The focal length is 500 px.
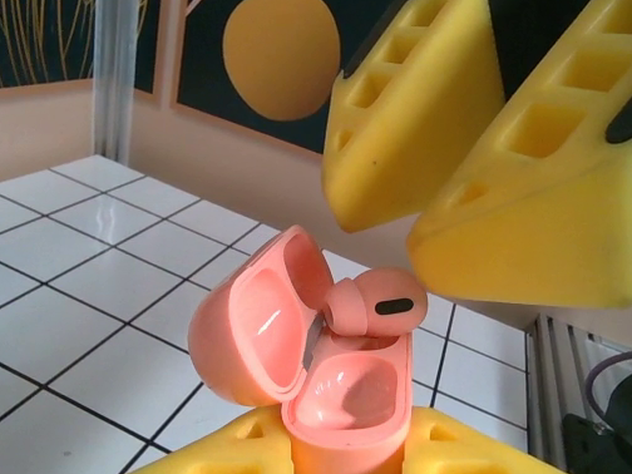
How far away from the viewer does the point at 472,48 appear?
115mm

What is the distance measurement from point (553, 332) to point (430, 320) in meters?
0.191

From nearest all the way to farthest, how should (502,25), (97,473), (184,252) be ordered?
1. (502,25)
2. (97,473)
3. (184,252)

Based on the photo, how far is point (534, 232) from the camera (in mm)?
76

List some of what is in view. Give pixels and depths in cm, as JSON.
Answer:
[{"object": "salmon-pink charging case", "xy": [342, 443], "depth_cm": 7.2}, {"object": "pink earbud", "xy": [368, 309], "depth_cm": 10.4}]

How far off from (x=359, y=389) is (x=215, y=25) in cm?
72.7

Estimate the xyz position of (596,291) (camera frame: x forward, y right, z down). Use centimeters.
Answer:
(8.0, 4.7, 0.9)

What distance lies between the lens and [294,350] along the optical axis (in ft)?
0.296

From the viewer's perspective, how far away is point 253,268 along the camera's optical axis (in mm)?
89

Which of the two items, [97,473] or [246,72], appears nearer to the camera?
[97,473]

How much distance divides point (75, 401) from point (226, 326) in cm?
38.1

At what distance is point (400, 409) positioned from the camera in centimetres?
8.0

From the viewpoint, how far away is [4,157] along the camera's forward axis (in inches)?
26.41

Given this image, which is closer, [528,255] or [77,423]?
[528,255]

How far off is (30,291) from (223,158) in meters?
0.375

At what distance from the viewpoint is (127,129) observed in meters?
0.825

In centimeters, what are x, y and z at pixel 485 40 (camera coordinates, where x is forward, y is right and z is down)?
(11.7, 4.0, -4.6)

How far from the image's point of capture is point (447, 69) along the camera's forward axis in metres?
0.114
